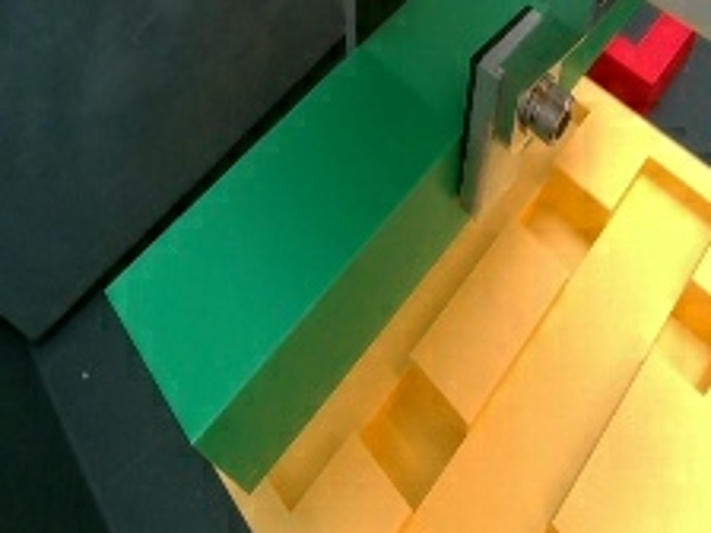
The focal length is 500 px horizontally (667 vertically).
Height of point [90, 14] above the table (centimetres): 7.7
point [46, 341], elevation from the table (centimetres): 0.0
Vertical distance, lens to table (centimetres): 25.3
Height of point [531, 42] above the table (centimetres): 17.2
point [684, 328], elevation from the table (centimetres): 3.0
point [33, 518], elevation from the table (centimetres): 4.0
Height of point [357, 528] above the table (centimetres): 5.2
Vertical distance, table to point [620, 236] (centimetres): 4.5
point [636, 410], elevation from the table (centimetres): 5.2
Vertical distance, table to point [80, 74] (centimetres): 6.3
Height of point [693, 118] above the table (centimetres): 0.0
